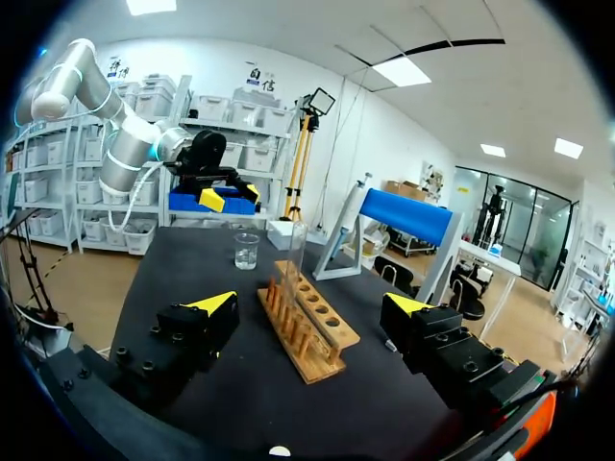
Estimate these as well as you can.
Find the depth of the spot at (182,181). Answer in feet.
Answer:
0.9 feet.
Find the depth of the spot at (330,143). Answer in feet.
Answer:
8.8 feet.
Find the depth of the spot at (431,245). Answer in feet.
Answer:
11.4 feet.
